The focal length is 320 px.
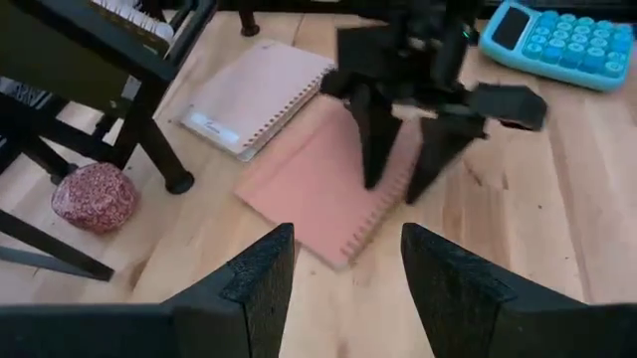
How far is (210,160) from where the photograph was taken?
1.136 feet

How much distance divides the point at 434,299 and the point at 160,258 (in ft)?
0.882

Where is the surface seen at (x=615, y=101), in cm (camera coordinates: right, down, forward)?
(31.9, -8.7, 34.5)

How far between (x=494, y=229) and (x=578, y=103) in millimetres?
197

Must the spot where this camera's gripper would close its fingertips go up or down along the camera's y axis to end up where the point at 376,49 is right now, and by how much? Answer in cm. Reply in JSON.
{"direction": "up", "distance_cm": 11.2}

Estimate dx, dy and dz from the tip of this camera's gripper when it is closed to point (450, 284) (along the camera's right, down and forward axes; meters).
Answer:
(0.020, 0.005, -0.035)

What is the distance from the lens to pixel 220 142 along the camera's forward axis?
0.349m

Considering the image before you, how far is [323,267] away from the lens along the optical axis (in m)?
0.269

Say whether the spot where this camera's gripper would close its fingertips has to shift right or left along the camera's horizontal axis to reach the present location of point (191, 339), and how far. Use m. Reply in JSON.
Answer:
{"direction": "left", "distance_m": 0.026}

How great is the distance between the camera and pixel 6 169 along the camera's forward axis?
0.365 m

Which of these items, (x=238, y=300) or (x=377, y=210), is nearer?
(x=238, y=300)

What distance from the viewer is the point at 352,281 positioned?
260mm

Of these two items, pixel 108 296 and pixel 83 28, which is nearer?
pixel 83 28

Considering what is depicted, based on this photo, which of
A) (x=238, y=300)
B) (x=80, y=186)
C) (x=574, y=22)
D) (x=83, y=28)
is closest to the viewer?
(x=238, y=300)

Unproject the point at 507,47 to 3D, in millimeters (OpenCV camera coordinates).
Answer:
(221, -161, 380)

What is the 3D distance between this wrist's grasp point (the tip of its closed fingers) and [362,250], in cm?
17.2

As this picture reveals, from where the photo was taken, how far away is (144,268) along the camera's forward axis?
11.08 inches

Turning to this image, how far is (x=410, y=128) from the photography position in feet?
1.145

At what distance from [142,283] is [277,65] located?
30.1cm

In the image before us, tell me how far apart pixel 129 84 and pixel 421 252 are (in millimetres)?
292

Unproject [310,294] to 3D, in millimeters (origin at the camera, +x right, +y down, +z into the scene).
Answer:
(-9, 90, 257)

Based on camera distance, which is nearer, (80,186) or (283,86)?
(80,186)

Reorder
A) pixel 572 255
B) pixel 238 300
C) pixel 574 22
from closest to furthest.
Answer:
pixel 238 300
pixel 572 255
pixel 574 22

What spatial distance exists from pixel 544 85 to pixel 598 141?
0.091m

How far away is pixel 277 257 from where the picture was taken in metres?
0.080

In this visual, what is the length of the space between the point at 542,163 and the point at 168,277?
0.361m

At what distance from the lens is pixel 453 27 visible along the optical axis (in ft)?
0.744
